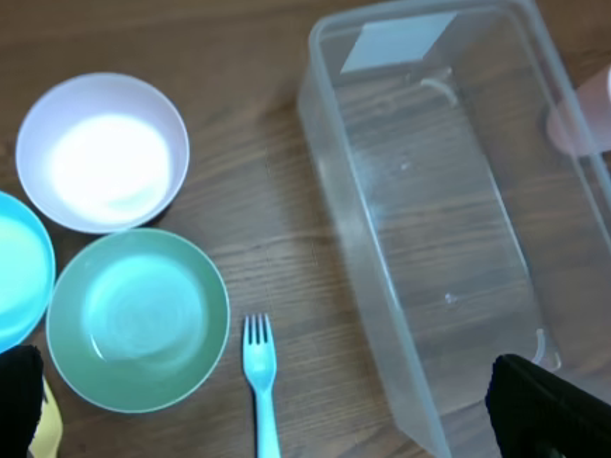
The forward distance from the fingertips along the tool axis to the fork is nineteen centimetres.
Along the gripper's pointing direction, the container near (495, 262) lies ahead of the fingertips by twenty-seven centimetres.
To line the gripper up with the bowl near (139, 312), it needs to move ten centimetres to the left.
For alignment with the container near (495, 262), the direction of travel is right.
